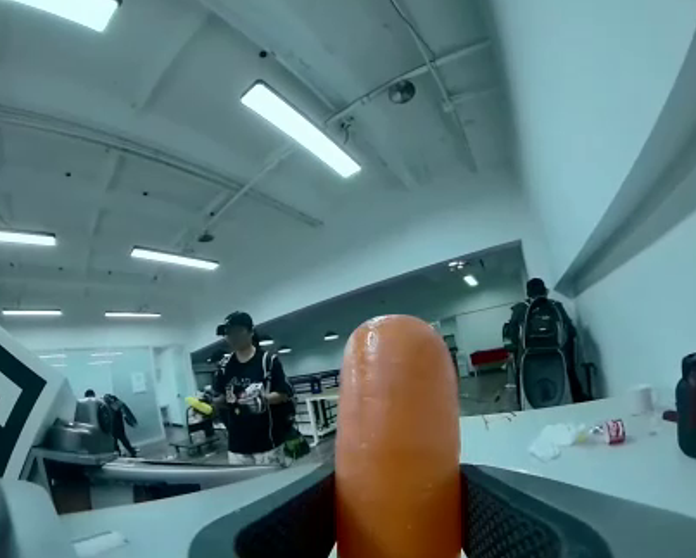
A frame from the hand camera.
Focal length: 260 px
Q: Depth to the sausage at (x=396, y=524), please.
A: It's 0.2 feet away.
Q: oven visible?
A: no
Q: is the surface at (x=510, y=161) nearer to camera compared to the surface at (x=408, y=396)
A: no
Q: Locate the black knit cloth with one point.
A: I can't spot any black knit cloth.
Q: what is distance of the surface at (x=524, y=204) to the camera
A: 8.0 feet, roughly.
